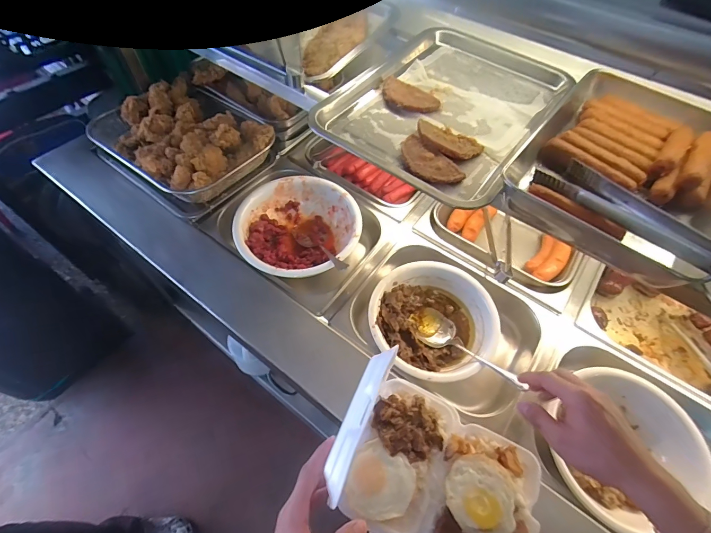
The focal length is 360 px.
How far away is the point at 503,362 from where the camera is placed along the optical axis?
2.164ft

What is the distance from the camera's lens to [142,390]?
1315mm

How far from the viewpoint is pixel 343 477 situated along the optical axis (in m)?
0.35

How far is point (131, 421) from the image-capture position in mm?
1261

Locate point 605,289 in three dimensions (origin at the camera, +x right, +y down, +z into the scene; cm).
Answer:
(49.6, 4.6, 70.8)

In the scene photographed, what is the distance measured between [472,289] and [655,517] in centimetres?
37.9

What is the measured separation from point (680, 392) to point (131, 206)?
40.07 inches

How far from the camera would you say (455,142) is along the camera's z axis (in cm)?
45.1

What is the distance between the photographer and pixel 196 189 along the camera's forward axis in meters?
0.67

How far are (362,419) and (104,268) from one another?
143.8cm

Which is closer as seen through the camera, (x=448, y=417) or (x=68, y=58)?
(x=448, y=417)

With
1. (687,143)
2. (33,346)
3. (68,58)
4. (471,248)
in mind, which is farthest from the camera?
(33,346)

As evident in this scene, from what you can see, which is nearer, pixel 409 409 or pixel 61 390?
pixel 409 409

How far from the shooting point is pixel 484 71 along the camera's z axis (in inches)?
21.78

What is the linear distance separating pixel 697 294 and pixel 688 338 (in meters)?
0.42

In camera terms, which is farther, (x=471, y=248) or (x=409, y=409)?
(x=471, y=248)

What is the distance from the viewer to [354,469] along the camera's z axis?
1.444ft

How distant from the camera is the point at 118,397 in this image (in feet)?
4.24

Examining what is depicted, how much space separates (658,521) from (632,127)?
17.16 inches

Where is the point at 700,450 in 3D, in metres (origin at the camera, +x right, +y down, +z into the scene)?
(0.489, 0.260, 0.506)

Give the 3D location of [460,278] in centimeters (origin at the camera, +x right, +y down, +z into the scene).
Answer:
(19.1, 2.3, 65.1)

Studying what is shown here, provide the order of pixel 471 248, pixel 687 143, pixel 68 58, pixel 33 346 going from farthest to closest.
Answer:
pixel 33 346 > pixel 68 58 > pixel 471 248 > pixel 687 143

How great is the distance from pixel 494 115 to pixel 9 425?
1838 millimetres
